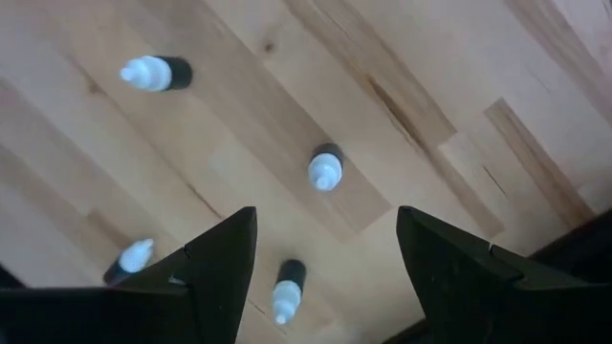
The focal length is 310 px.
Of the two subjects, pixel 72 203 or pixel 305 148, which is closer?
pixel 305 148

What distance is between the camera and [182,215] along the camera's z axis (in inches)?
8.75

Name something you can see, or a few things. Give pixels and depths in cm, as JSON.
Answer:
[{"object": "upright small bottle", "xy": [325, 169], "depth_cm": 15.6}]

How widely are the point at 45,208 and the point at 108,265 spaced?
0.063 meters

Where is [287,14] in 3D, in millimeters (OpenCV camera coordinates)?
(-10, -88, 174)

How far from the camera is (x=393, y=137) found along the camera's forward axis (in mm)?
187

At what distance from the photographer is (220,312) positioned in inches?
2.82

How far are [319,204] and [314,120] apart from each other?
55 millimetres

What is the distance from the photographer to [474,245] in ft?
0.243

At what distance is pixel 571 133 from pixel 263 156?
180 mm

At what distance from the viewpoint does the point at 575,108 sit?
0.170 metres

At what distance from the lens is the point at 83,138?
0.214m

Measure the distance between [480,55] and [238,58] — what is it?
0.136 meters

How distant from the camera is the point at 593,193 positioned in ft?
0.598

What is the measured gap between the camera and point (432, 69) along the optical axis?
17.3 centimetres

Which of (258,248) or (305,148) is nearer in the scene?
(305,148)

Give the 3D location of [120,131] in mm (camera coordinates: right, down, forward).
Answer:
(-125, -27, 209)
